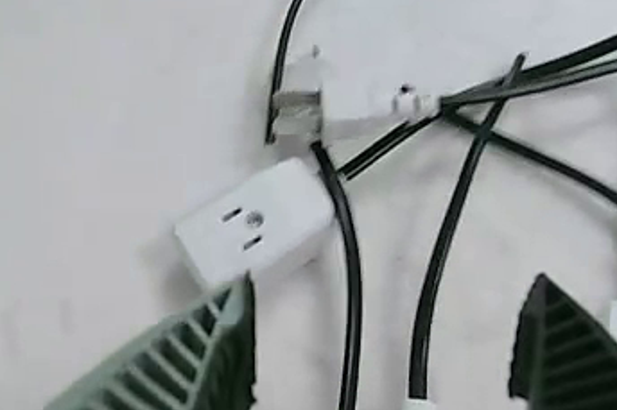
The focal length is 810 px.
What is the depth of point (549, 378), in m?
0.107
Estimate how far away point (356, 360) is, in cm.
23.7
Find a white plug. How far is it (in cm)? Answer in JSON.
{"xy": [268, 224], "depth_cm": 24.9}
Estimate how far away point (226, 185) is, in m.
0.280
